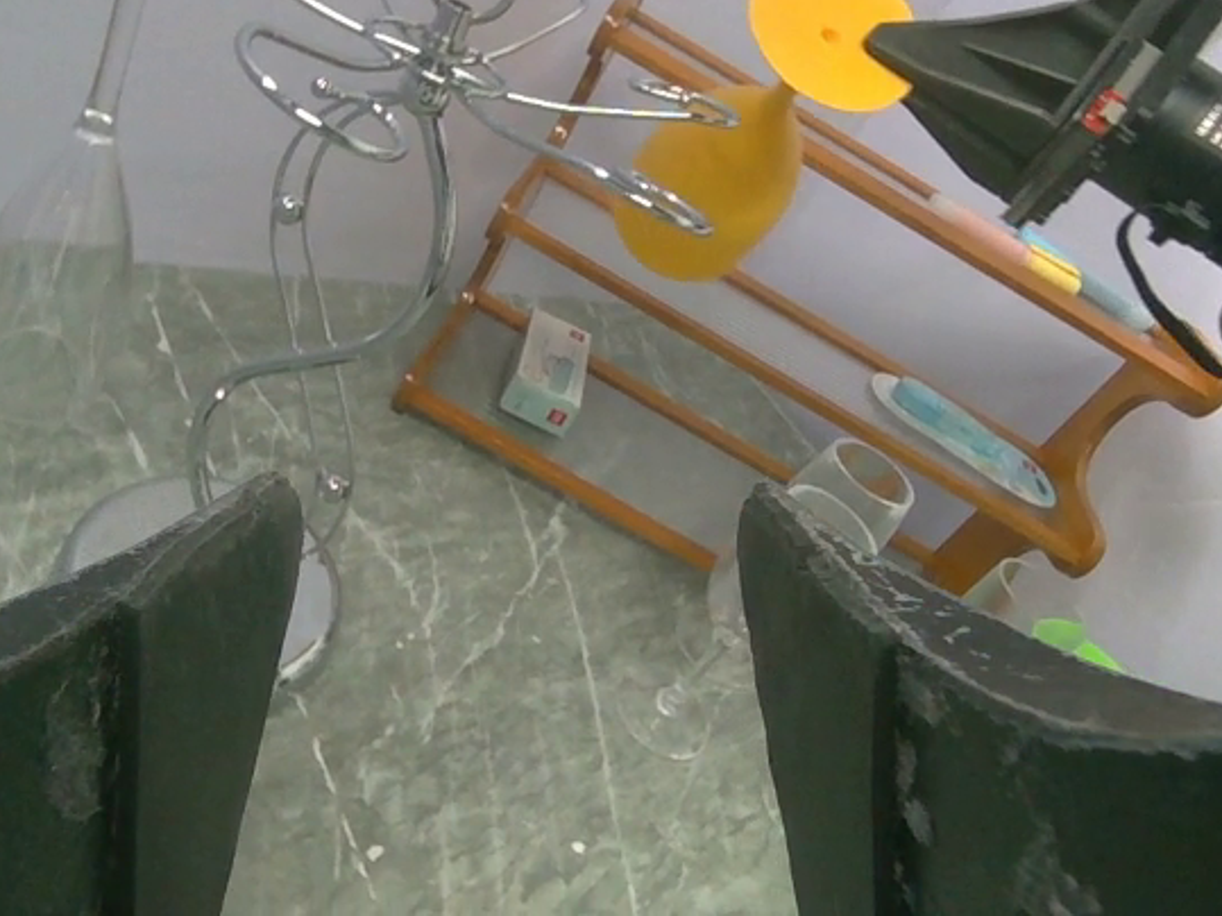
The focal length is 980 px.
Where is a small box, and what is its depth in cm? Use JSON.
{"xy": [542, 393], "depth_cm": 72.6}
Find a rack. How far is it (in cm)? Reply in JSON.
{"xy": [1157, 377], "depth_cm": 65.9}
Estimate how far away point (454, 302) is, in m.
0.858
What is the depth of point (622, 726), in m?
0.585
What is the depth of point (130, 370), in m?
0.617
